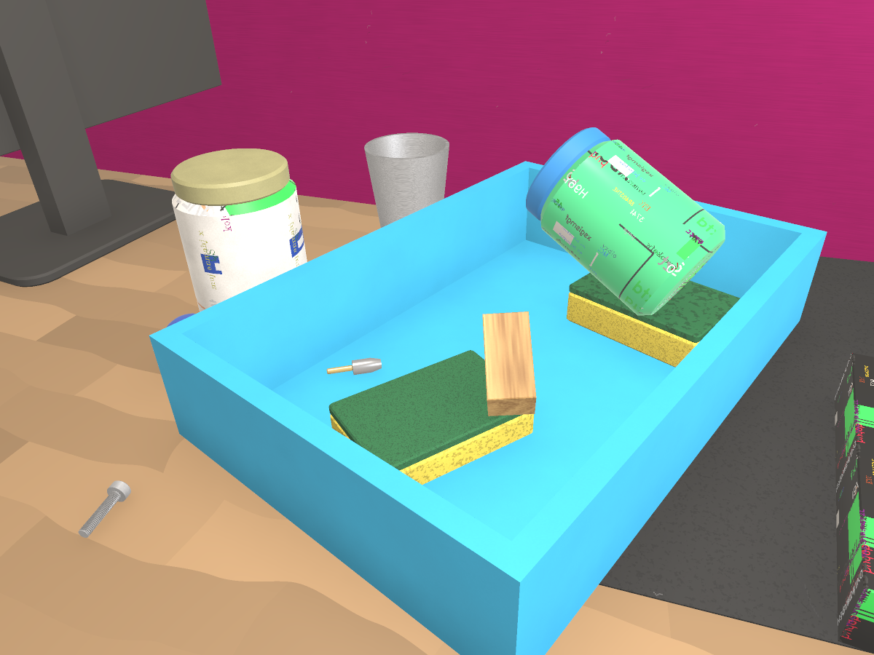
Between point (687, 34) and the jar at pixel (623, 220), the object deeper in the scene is point (687, 34).
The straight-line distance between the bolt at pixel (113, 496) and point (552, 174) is 0.329 metres.
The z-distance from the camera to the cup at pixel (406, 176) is 0.581 metres.
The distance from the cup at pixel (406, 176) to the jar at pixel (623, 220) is 0.224 metres.
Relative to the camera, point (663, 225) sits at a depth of 0.413 metres.
